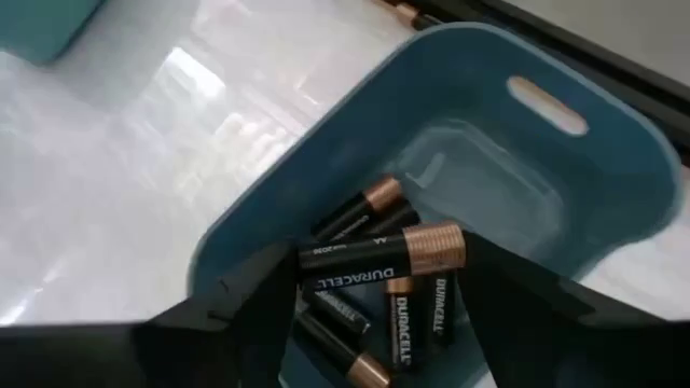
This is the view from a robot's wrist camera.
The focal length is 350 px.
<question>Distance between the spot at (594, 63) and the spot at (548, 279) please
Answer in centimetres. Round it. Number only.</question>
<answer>14</answer>
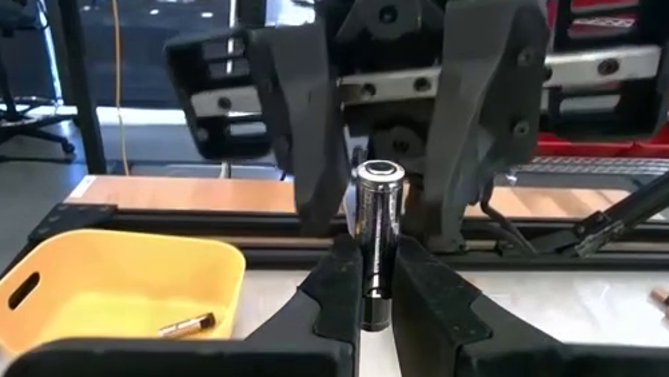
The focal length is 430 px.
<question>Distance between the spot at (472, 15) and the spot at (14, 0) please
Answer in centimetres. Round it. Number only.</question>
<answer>268</answer>
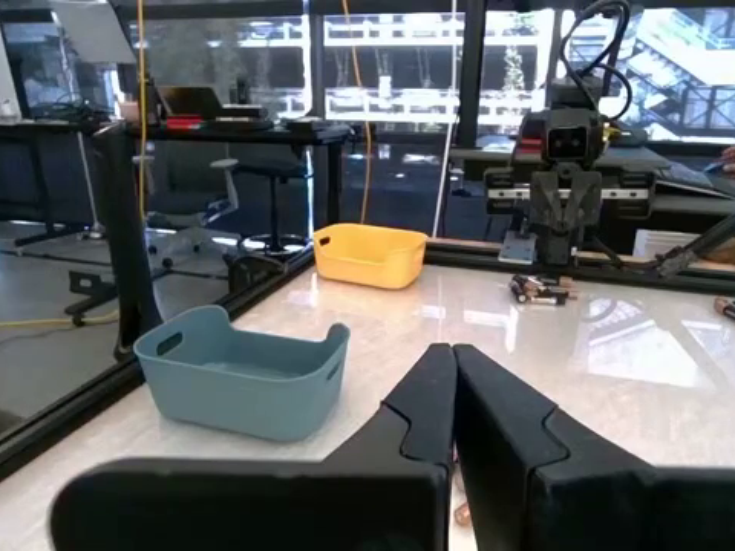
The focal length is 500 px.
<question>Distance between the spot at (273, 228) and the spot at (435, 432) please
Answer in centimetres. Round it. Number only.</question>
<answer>322</answer>
